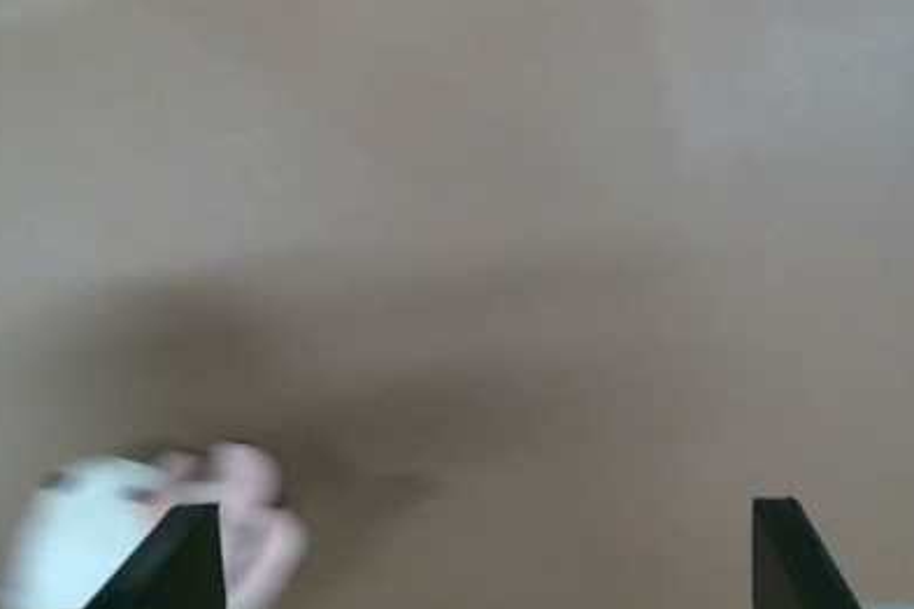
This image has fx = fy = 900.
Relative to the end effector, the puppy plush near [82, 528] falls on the left.
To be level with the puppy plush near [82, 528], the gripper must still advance 32.2 cm.
